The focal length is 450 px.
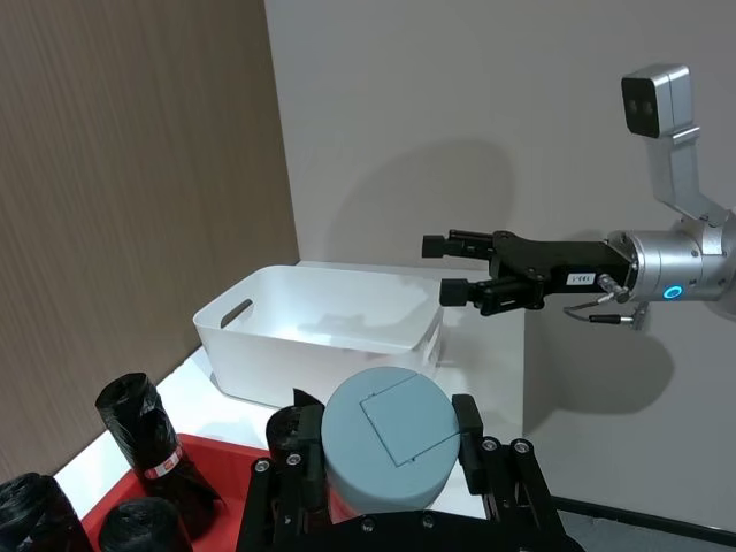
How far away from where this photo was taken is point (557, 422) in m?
1.03

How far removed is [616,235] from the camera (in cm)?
35.6

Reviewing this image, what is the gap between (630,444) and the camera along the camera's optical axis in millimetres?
990

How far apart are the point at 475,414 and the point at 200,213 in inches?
25.10

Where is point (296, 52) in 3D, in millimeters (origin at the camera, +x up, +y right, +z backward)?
(408, -139, -847)

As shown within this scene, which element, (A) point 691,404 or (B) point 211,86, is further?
(A) point 691,404

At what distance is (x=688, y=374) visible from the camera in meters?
0.89

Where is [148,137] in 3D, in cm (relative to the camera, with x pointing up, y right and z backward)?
(17.6, -29.4, -59.8)

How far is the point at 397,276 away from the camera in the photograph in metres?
0.66

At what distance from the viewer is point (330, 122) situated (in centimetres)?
88.2

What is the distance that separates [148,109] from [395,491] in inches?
23.94

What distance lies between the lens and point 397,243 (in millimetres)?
939

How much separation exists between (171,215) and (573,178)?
66.2 cm

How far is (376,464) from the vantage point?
0.15 m

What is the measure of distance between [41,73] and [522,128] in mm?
683

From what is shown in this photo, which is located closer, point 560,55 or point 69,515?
point 69,515

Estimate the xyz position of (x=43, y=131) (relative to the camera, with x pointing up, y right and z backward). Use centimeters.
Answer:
(14.3, -33.9, -46.5)

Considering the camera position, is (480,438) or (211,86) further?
(211,86)

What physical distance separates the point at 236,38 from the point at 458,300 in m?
0.67

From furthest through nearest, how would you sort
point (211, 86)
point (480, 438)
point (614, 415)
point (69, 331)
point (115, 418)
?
point (614, 415) → point (211, 86) → point (69, 331) → point (115, 418) → point (480, 438)

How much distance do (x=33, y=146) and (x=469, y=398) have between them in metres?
0.51

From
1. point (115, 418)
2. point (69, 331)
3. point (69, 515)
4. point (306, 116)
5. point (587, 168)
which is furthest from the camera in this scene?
point (306, 116)

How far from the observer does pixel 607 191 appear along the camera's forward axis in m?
0.78
